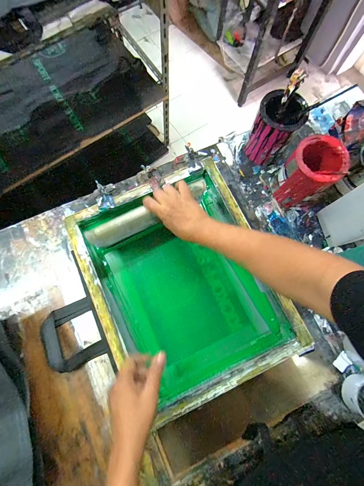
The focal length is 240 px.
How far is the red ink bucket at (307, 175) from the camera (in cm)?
56.8
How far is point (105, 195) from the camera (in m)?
0.548
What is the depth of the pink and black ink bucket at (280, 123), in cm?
58.4
